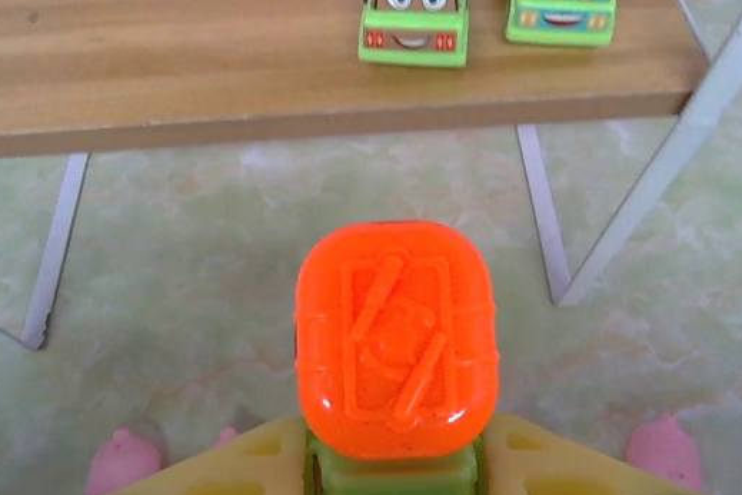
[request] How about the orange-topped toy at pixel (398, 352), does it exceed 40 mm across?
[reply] No
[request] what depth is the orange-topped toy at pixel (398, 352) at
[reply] About 6.7 cm
